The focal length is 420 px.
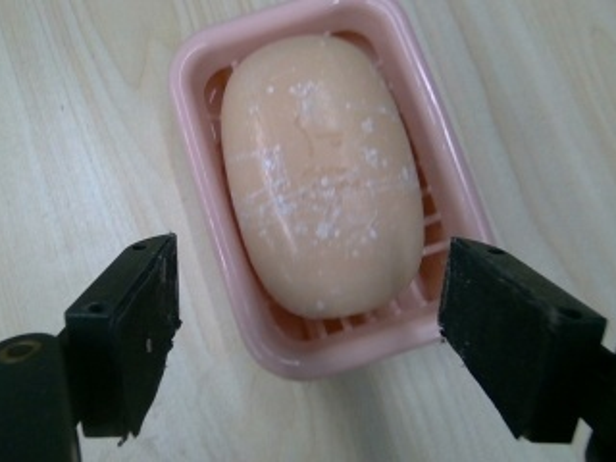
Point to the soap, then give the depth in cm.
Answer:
(322,174), 12.4 cm

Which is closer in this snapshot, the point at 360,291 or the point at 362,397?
the point at 360,291

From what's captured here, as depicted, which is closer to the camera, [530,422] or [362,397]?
[530,422]

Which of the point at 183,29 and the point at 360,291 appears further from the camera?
the point at 183,29

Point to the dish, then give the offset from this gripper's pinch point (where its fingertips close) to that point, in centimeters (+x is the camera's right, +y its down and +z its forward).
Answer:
(199, 87), offset (-3.5, -5.5, 2.7)

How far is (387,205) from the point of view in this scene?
0.125m

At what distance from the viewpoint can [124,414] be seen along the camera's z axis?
0.206ft

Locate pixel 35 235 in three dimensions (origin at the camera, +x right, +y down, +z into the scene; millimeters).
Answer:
(-111, 2, 161)

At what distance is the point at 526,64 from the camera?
0.179m

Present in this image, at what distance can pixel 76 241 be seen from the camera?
161 mm

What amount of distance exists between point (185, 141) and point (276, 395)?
0.099 metres

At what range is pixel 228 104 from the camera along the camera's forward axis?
0.436 feet

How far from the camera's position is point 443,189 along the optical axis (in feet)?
0.469

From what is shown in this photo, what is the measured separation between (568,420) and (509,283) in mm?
23

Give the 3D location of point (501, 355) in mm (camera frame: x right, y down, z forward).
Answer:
(35, 22, 79)

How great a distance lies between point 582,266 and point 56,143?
21.6 centimetres

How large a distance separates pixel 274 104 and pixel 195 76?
0.111ft

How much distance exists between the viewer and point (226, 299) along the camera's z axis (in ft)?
0.531

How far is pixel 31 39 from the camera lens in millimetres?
170
